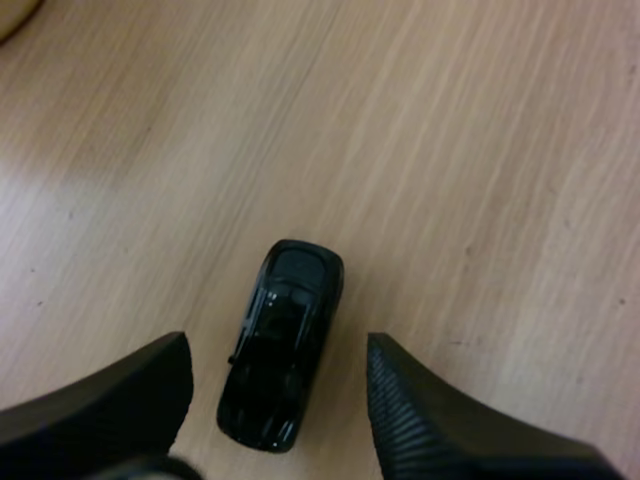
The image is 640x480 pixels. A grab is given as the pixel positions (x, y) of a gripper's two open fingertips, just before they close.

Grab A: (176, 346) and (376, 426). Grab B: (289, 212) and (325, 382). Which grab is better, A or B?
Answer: A

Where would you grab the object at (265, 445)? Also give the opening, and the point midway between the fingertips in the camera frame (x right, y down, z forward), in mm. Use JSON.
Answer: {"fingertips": [[220, 318], [356, 364]], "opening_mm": 51, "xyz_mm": [-12, 34, 135]}

